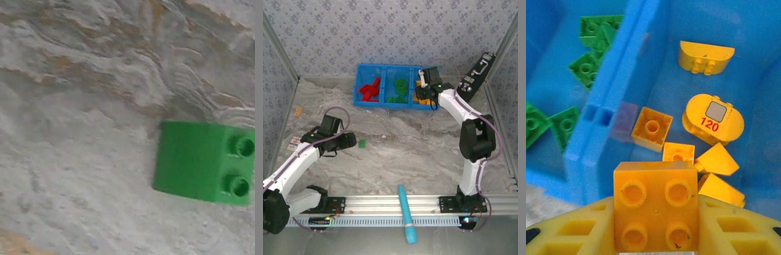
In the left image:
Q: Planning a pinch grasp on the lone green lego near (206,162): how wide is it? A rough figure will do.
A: 42 mm
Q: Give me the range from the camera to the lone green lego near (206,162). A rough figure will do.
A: 176 mm
